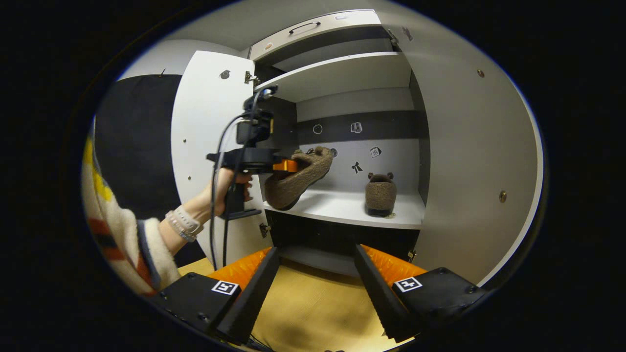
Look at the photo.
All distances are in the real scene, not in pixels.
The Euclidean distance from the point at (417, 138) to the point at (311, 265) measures 598 millimeters.
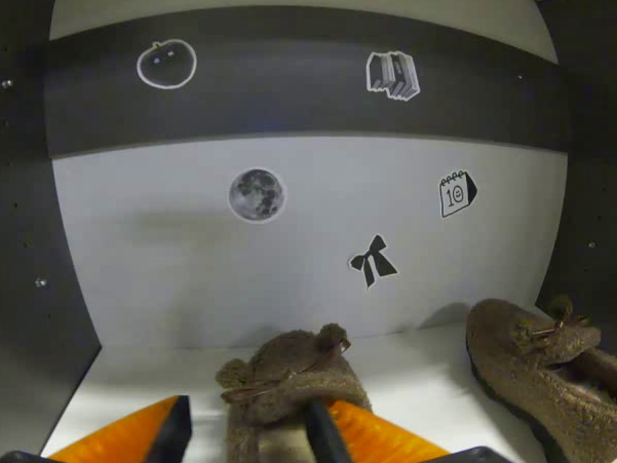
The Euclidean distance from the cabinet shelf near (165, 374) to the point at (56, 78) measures 296 millimeters.
